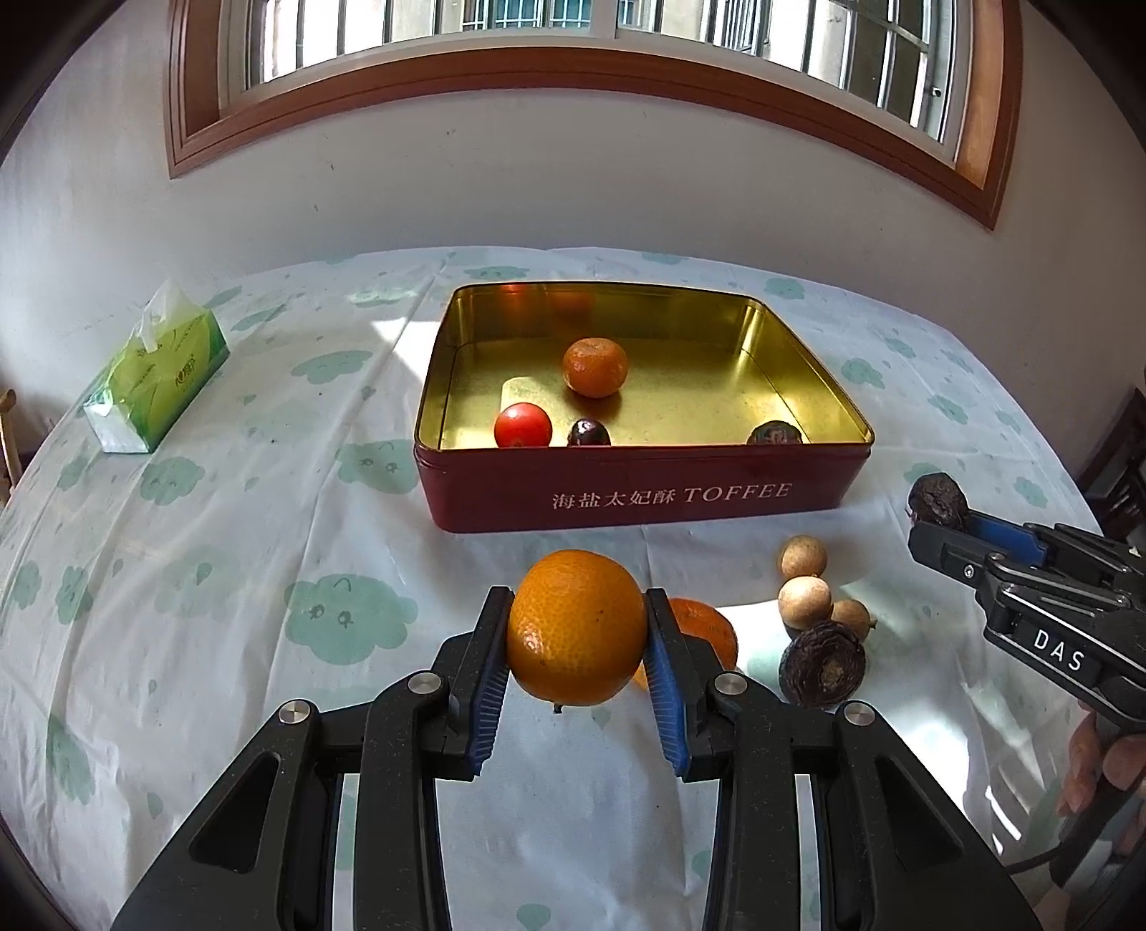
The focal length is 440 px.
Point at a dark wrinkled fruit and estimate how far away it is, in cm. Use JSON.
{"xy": [937, 499], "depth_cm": 14.4}
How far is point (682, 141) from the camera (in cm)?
46.8
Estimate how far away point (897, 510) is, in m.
0.232
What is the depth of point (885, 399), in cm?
32.3
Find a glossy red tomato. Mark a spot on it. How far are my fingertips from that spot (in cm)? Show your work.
Where the fingertips would meet: at (575, 599), depth ≈ 13.1 cm
Glossy red tomato: at (523, 425), depth ≈ 22.0 cm
Forward = object depth - fingertip depth = 22.0 - 13.1 = 8.9 cm
Right of the fingertips ≈ -2.7 cm
Down from the fingertips ≈ -6.5 cm
Straight-line distance = √(forward² + right² + down²) = √(8.9² + (-2.7)² + (-6.5)²) = 11.3 cm
